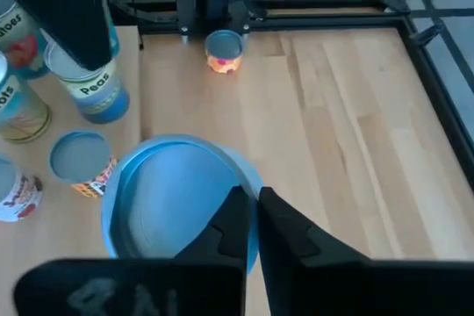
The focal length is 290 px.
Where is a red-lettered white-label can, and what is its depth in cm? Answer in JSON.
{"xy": [19, 203], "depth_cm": 30.4}
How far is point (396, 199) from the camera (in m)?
0.420
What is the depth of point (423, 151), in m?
0.455
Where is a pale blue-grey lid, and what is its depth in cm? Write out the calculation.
Pixel: (79, 153)
Edge pixels: (49, 156), (110, 156)
Apparent size = 110 - 49 = 61 px
True size ≈ 6.5 cm
Depth = focal length × true size / apparent size = 290 × 6.5 / 61 = 30.9 cm
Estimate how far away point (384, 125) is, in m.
0.469
